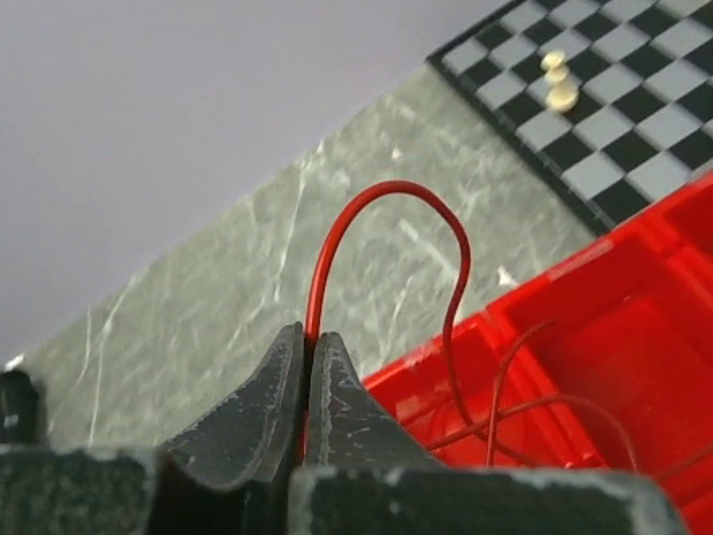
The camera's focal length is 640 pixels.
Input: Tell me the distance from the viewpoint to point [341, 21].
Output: 63.6cm
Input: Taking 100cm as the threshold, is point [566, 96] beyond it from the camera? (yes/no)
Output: no
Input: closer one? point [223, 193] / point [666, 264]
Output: point [666, 264]
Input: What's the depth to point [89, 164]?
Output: 62.2cm
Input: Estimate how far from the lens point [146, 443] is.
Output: 59.3cm
